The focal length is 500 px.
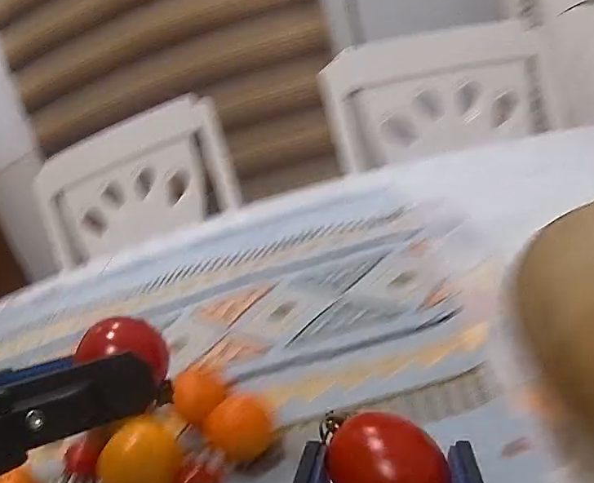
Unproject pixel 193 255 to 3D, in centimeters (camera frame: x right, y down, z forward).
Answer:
(-12.6, 1.5, 60.7)

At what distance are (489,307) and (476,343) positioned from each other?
4.1 cm

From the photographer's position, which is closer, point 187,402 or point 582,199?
point 187,402

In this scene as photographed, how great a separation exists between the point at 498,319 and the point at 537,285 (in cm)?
5.4

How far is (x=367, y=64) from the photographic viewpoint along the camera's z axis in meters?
0.747

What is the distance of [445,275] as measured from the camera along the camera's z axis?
381mm

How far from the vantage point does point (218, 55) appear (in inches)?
70.86

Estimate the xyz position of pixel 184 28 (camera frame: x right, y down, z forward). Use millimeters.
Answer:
(-442, -811, 1758)

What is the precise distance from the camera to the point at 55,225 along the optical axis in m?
0.879

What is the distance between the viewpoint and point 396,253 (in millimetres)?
431

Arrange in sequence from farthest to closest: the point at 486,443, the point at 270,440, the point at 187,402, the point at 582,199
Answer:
the point at 582,199 > the point at 187,402 > the point at 270,440 > the point at 486,443

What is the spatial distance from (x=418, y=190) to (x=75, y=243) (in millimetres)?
637

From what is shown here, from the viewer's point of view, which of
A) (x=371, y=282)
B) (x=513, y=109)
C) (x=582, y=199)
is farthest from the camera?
(x=513, y=109)

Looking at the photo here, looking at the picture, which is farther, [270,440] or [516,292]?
[270,440]

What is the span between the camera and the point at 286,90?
6.065 ft

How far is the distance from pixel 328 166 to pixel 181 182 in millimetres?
1119

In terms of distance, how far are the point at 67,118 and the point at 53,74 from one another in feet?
0.648

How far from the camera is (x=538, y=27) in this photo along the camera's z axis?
0.823m

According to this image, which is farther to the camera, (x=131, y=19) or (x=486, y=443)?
(x=131, y=19)

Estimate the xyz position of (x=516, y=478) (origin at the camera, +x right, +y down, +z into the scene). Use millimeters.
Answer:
(104, 112, 205)

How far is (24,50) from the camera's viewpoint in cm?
175.4

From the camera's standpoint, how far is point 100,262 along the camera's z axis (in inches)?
29.19

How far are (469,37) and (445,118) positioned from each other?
0.142 meters
